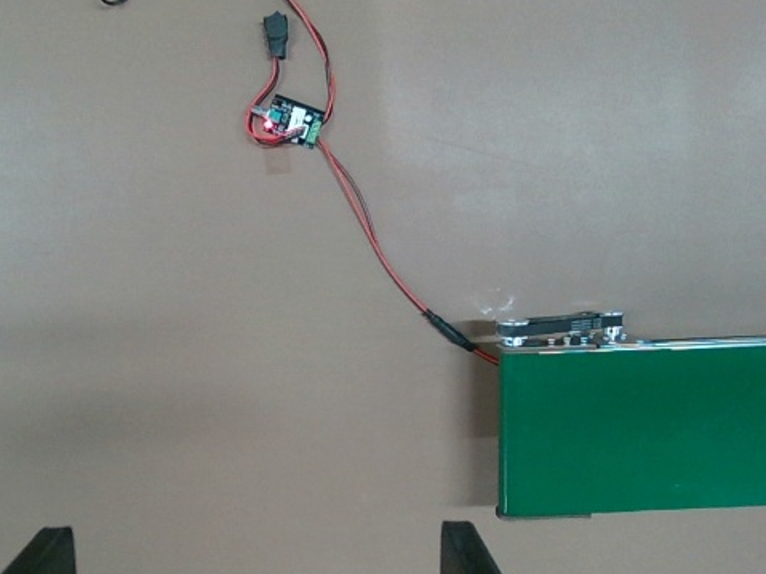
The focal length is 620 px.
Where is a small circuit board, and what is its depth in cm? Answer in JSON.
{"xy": [287, 114], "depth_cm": 56.1}
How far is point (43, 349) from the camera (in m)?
0.60
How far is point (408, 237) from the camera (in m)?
0.59
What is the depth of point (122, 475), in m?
0.62
